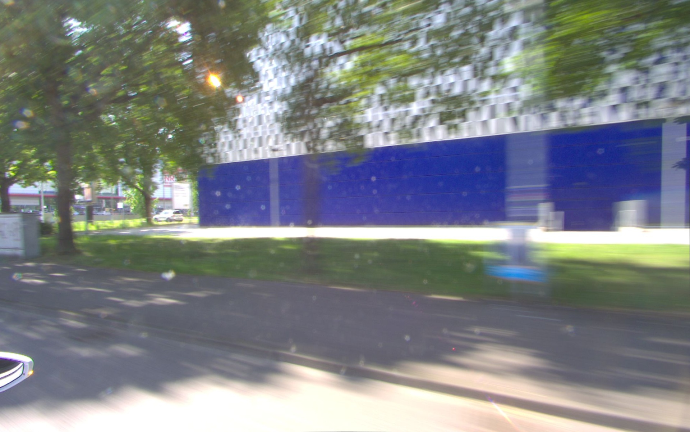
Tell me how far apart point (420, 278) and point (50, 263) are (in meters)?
11.4

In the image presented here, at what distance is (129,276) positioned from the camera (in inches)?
349

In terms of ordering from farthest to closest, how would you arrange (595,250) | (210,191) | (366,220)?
(210,191), (366,220), (595,250)

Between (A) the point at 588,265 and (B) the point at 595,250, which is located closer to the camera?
(A) the point at 588,265

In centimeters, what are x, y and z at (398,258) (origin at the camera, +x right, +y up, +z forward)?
(150, -97, 998)

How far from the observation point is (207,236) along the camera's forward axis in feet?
63.0

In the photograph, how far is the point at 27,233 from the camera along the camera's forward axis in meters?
12.3

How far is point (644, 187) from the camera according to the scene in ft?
54.2

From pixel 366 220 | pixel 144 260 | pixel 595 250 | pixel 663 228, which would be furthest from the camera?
pixel 366 220

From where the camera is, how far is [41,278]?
8.71m

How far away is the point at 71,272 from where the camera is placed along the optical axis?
9.57 metres

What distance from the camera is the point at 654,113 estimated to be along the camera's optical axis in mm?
5751

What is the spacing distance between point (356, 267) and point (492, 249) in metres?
4.58

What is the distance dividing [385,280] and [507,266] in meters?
2.46

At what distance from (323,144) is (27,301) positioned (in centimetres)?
828

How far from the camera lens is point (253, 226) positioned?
2656 centimetres

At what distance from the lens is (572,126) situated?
768 centimetres

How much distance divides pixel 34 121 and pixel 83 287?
8.00m

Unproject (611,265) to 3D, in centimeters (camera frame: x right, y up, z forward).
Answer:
(621, -96, 822)

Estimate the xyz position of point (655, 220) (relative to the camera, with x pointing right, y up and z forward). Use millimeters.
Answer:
(14397, 115, 16386)

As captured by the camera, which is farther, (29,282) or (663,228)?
(663,228)

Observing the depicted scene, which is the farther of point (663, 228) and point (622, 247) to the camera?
point (663, 228)

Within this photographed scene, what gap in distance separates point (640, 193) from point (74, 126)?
2358cm
